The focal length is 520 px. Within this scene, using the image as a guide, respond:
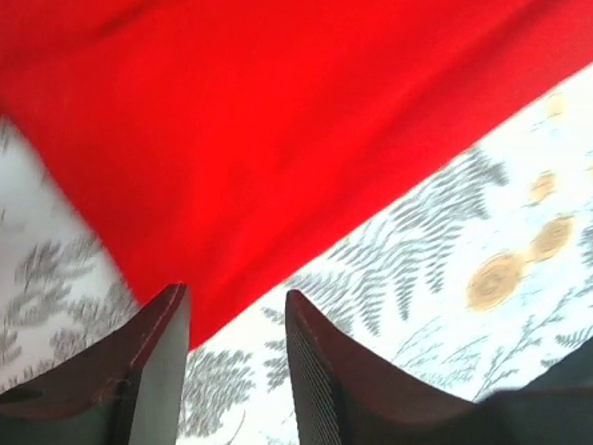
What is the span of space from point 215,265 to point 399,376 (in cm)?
13.3

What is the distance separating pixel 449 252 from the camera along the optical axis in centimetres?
27.2

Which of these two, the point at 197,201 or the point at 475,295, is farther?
the point at 475,295

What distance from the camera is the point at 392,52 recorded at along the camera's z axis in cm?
20.2

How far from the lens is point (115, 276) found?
0.636 feet

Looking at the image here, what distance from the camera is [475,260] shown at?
28.4cm

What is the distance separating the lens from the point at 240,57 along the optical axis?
0.175m

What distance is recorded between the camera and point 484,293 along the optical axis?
30.2 centimetres

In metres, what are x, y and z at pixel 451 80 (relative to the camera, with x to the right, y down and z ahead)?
(0.063, -0.058, 0.223)

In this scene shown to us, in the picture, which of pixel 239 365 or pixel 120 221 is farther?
pixel 239 365

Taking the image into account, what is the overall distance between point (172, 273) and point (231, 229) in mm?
29

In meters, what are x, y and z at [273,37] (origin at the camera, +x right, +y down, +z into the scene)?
(-0.008, -0.062, 0.177)

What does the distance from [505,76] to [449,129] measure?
1.27 inches

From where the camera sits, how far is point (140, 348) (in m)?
0.093

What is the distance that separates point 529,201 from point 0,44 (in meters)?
0.250

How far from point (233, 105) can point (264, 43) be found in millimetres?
23

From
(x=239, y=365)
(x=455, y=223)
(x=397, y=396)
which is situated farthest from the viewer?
(x=455, y=223)

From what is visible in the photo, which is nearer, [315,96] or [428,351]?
[315,96]

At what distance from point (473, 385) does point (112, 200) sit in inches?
10.39

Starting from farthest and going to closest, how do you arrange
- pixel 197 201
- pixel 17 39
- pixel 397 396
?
pixel 197 201, pixel 17 39, pixel 397 396

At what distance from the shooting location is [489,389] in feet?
1.155

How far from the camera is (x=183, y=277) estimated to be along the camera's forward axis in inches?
8.10

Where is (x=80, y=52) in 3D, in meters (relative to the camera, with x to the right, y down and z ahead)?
(-0.065, -0.051, 0.152)
